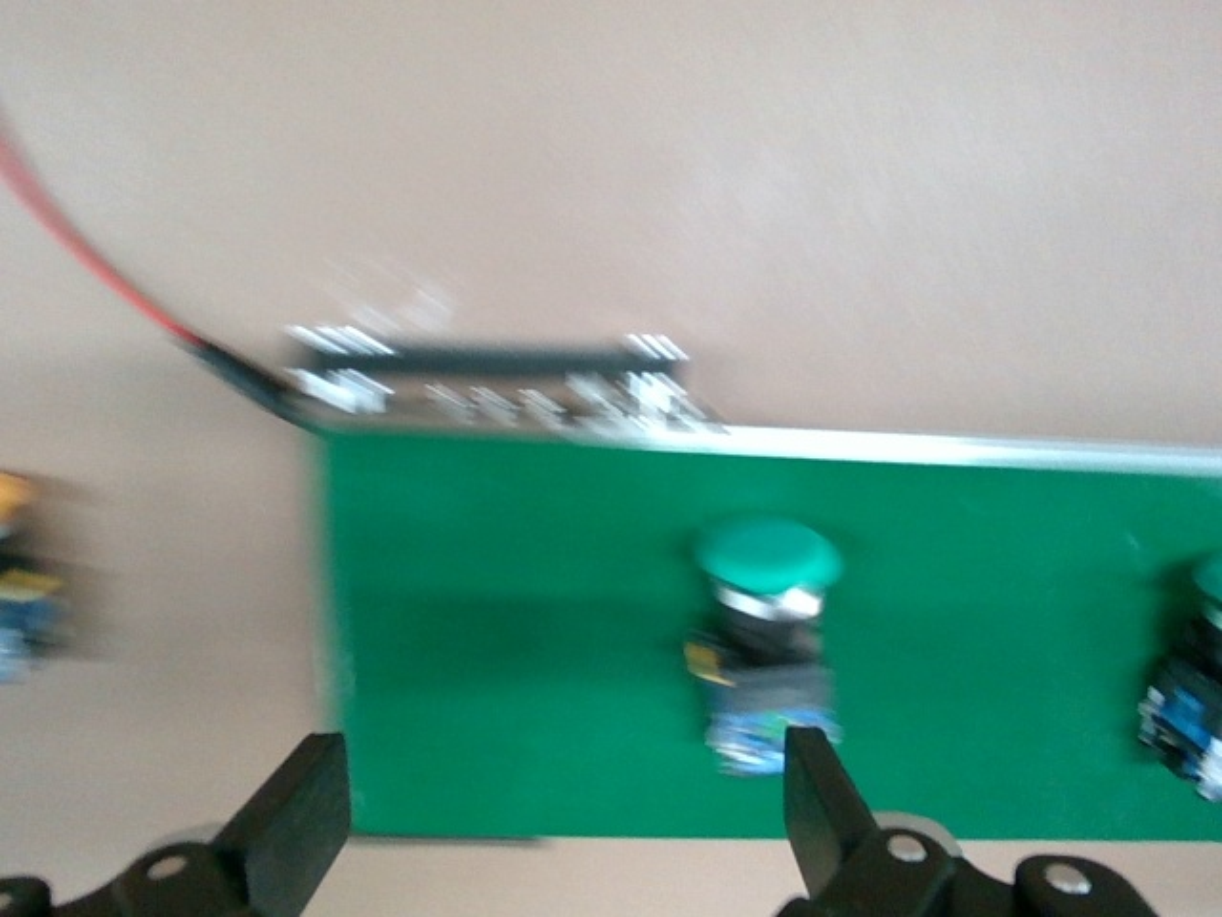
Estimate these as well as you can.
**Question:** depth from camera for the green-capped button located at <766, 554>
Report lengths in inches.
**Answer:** 9.4 in

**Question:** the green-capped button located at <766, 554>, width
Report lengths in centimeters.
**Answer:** 2.5 cm

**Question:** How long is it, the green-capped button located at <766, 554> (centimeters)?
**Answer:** 4.7 cm

